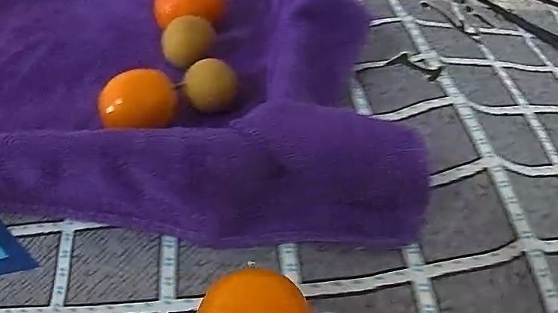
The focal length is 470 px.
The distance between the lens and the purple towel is twenty-seven centimetres.
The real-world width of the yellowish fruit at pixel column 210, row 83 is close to two centimetres.
